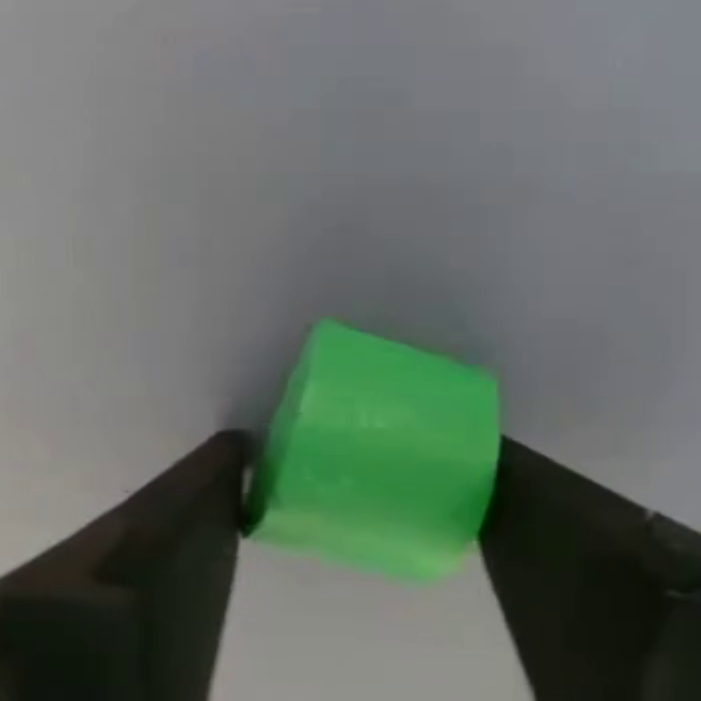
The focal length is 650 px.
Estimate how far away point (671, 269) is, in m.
0.094
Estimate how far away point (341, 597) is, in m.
0.131
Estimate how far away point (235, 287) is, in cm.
9.8
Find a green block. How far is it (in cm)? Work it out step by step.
Location: (371, 493)
Edges: (347, 562), (416, 351)
Span in the image = sqrt((416 - 347)^2 + (562 - 351)^2) = 222 px
True span: about 3.3 cm
Distance = focal length * true span / span in the image = 650 * 3.3 / 222 = 9.7 cm
